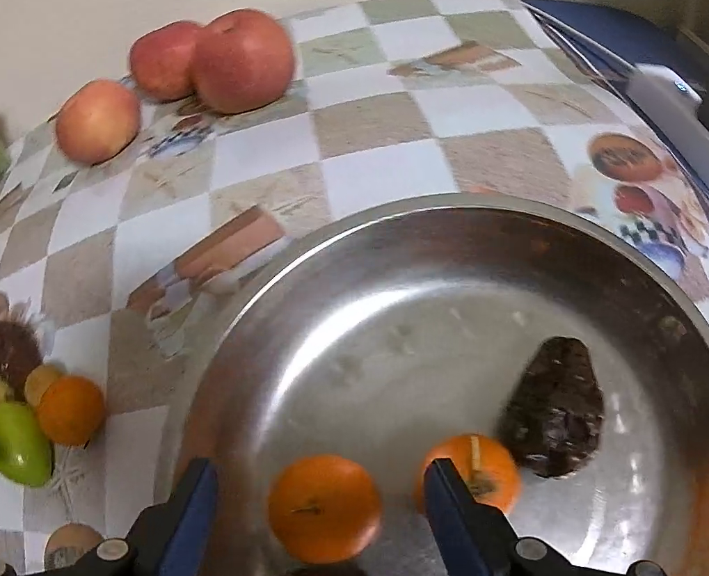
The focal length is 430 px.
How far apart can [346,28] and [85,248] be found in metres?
0.281

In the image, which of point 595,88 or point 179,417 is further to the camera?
point 595,88

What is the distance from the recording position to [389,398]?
0.556 feet

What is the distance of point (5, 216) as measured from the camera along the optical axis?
293 mm

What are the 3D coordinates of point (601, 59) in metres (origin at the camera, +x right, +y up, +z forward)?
(0.216, 0.208, 0.289)

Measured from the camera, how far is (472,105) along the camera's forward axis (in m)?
0.244

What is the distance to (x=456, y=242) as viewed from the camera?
18.1 centimetres

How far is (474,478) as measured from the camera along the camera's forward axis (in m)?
0.121

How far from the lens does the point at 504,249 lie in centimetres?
17.9

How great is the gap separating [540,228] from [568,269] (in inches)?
0.86

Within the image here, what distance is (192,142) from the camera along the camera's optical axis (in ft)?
0.902

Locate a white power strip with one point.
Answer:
(696, 131)

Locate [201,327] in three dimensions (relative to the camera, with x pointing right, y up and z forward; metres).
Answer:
(-0.075, -0.018, 0.199)

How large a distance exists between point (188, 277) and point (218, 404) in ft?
0.277

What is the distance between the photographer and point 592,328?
0.168 m

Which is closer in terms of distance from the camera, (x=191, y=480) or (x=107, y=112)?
(x=191, y=480)

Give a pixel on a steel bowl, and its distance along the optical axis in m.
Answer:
(458, 242), 0.181 m

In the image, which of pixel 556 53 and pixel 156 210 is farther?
pixel 556 53

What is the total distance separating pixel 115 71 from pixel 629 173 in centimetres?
47.0
